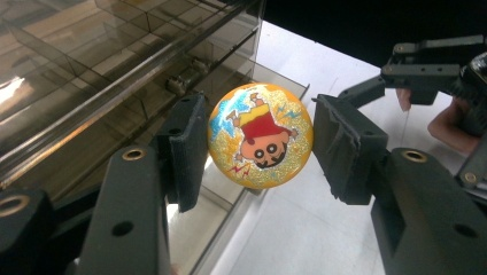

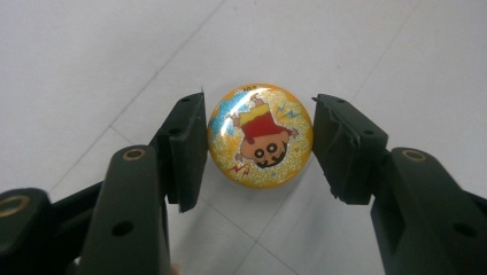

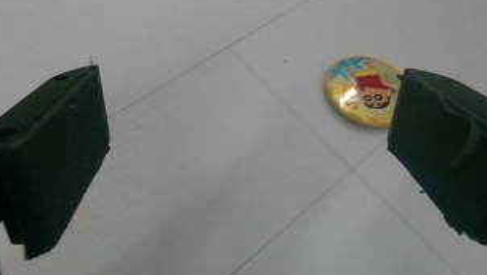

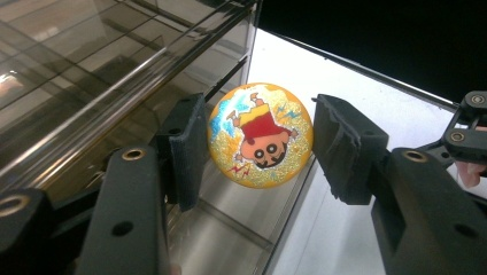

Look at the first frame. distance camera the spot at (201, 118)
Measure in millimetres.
94
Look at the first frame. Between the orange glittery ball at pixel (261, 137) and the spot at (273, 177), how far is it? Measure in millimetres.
16
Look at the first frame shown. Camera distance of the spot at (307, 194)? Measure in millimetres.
221
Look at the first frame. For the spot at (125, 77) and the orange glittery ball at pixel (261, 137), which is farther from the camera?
spot at (125, 77)
